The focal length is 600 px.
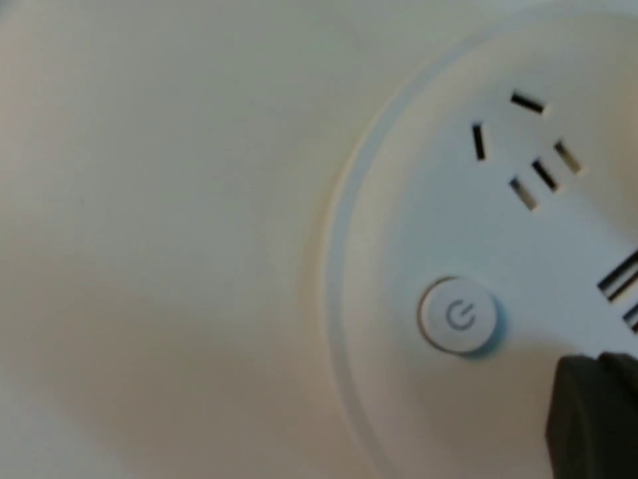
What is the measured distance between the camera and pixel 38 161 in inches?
5.85

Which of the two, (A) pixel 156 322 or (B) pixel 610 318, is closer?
(B) pixel 610 318

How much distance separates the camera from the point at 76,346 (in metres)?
0.14

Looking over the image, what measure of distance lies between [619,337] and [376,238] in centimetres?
5.4

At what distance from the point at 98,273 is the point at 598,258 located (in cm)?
11.2

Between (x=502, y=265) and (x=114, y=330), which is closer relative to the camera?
(x=502, y=265)

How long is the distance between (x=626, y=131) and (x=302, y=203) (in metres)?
0.07

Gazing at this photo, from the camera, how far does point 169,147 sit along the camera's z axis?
150mm

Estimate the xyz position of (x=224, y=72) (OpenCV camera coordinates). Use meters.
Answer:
(-0.023, -0.041, 0.153)

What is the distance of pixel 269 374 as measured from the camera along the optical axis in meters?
0.15

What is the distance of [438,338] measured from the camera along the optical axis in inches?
4.60

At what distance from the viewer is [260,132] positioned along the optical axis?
0.15 meters

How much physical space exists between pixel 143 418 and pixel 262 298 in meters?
0.04

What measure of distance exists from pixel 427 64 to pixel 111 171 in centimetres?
7.8

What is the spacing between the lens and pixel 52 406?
14.3cm

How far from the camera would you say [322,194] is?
150 millimetres

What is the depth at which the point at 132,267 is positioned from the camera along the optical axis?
14.7 centimetres

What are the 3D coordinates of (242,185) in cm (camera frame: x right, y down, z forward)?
(-1.8, -1.3, 15.0)

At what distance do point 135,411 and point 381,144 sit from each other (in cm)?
8.3

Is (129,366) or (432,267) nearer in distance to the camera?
(432,267)

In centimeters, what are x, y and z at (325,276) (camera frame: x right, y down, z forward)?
(0.1, 0.8, 12.6)
